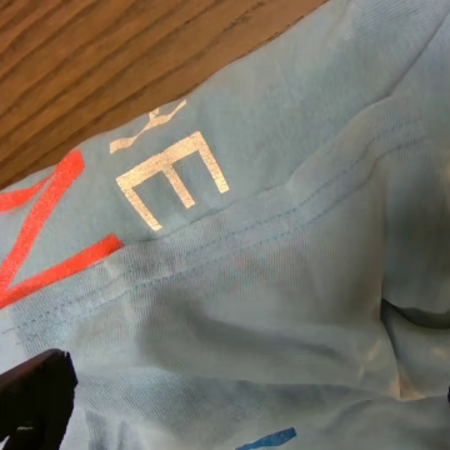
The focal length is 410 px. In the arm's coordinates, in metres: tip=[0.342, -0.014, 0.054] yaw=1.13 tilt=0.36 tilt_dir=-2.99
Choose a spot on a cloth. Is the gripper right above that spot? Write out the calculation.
Cloth: pixel (411, 163)
Spot straight below the gripper: (288, 312)
Error right in the picture ≈ 0.038 m
Error up in the picture ≈ 0.049 m
Picture right, in the arm's axes = (cos(yaw), sin(yaw)) = (cos(1.13), sin(1.13)) = (0.427, 0.904)
Picture up, in the arm's axes = (-sin(yaw), cos(yaw)) = (-0.904, 0.427)
Move = error right * picture right + error up * picture up = 0.038 * (0.427, 0.904) + 0.049 * (-0.904, 0.427) = (-0.028, 0.055) m
Target = tip + move = (0.342, -0.014) + (-0.028, 0.055) = (0.314, 0.041) m
Length of the move = sqrt((-0.028)^2 + 0.055^2) = 0.062 m
Lined up (within 0.02 m)? 0.062 >= 0.02, so no
